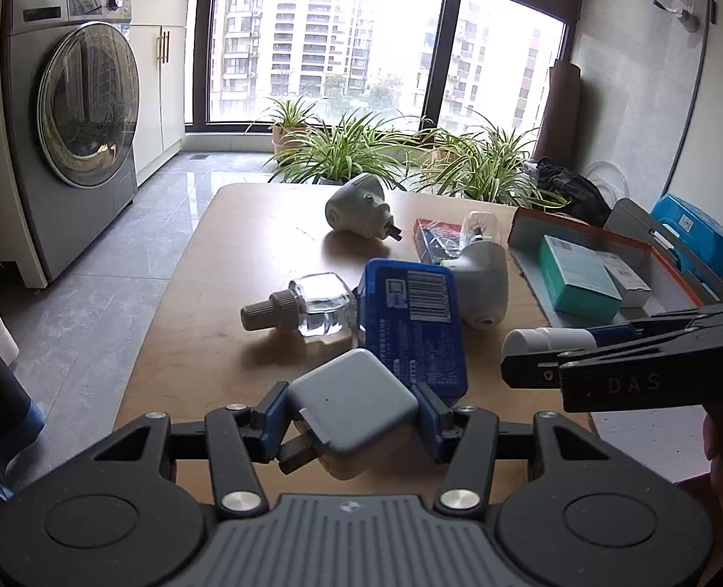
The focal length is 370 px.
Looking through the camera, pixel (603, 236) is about 39.3 cm away.
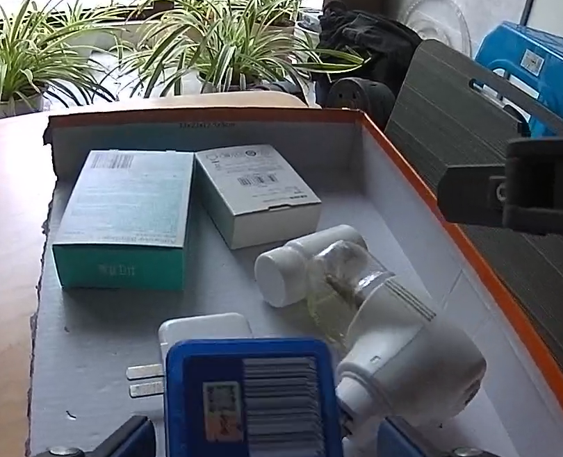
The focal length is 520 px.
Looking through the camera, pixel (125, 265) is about 25.9 cm away.
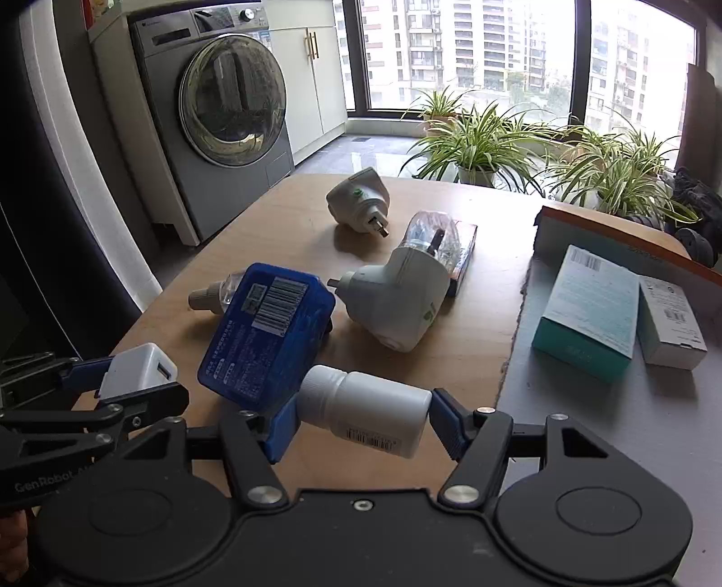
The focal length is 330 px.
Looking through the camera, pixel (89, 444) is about 8.7 cm away.
